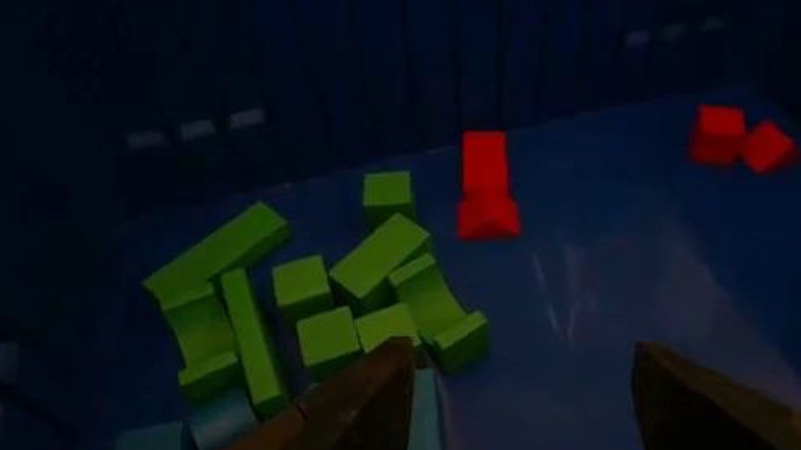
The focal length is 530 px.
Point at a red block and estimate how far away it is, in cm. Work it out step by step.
Location: (719, 134)
Edges: (716, 162), (720, 108)
Size in the image = √((720 − 716)² + (162 − 108)²) = 54 px
Physical size ≈ 4.0 cm
Depth = focal length × physical size / size in the image = 530 × 4.0 / 54 = 39.3 cm
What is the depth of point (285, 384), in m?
0.285
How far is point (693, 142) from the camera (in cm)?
39.8
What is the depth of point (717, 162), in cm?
39.5
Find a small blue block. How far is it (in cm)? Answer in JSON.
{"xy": [224, 417], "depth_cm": 26.7}
